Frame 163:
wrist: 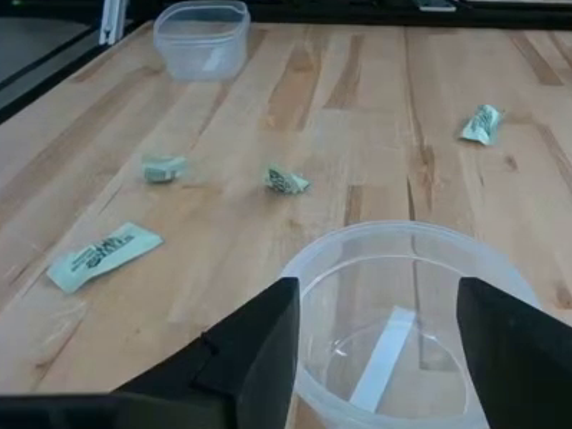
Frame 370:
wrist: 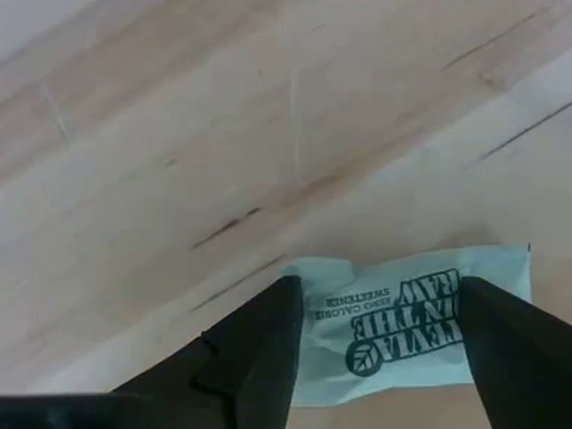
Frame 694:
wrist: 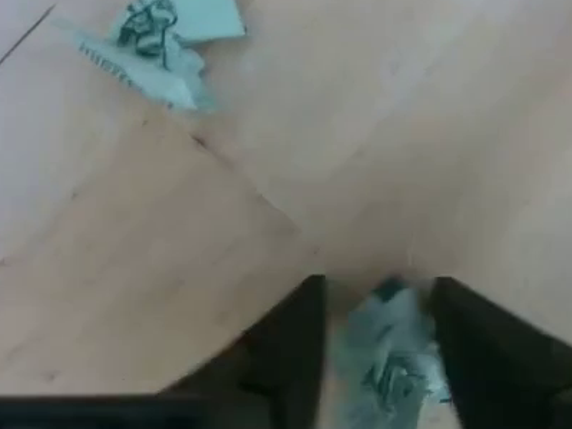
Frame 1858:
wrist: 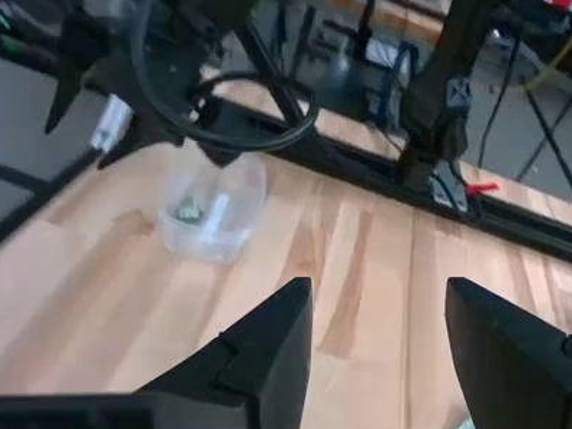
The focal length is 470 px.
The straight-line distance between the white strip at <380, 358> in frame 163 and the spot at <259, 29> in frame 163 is 55.0cm.
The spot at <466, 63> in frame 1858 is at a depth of 52.6cm.
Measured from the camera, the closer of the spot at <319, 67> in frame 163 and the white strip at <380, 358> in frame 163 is the white strip at <380, 358> in frame 163.
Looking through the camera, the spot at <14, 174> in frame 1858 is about 50.3cm away.
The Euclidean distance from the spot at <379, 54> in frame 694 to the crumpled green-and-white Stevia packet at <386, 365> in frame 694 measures 6.6cm.
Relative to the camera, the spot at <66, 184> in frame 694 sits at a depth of 10.3cm.
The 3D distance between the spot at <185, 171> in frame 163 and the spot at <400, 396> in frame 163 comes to 24.0cm.
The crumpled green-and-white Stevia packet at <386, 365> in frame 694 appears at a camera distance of 9.7cm.
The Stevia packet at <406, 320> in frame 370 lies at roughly 9.8cm from the camera.
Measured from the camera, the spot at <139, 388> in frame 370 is 6.3cm away.
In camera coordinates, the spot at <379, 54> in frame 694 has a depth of 9.7cm.
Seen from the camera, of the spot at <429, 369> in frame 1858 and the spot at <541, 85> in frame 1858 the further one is the spot at <541, 85> in frame 1858.
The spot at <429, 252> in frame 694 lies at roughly 9.5cm from the camera.
